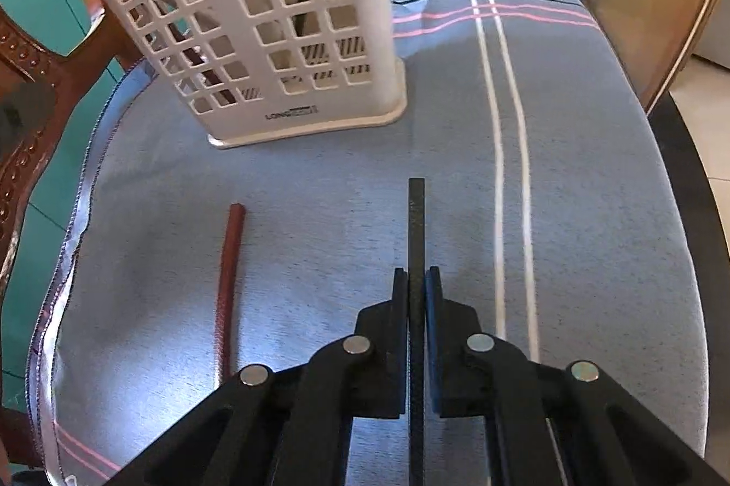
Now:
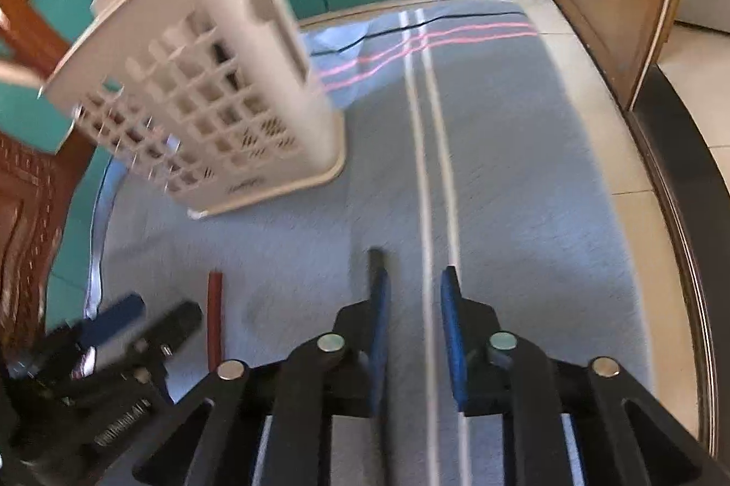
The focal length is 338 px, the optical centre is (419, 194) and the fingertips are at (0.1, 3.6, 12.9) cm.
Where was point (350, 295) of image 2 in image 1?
[405, 244]
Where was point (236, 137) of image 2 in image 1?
[303, 53]
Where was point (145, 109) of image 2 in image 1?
[205, 0]
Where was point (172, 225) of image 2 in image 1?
[189, 152]
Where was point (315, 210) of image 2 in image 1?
[371, 151]
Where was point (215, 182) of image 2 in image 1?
[258, 105]
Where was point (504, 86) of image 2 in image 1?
[574, 62]
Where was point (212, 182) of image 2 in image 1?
[254, 105]
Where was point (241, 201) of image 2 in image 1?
[277, 134]
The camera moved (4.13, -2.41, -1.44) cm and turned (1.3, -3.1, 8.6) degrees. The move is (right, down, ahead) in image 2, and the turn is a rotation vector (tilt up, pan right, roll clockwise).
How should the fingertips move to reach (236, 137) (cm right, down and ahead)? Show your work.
Same point in image 1: (303, 53)
Lens distortion: too large to triangulate
Depth by eye ≈ 15.0 cm
Right of the camera ≈ -9.2 cm
Down from the camera ≈ -2.8 cm
From the fingertips = (right, down, depth) − fingertips = (-9.2, -2.8, 15.0) − (0.1, 3.6, 12.9) = (-9.3, -6.4, 2.1) cm
Is that point where the fingertips would close? no
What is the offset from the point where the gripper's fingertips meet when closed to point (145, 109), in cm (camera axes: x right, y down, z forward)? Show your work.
Same point in image 1: (205, 0)
Lens distortion: too large to triangulate
Depth by eye ≈ 11.4 cm
Right of the camera ≈ -12.7 cm
Down from the camera ≈ -3.9 cm
From the fingertips = (right, down, depth) − fingertips = (-12.7, -3.9, 11.4) − (0.1, 3.6, 12.9) = (-12.8, -7.5, -1.5) cm
Is that point where the fingertips would close? no
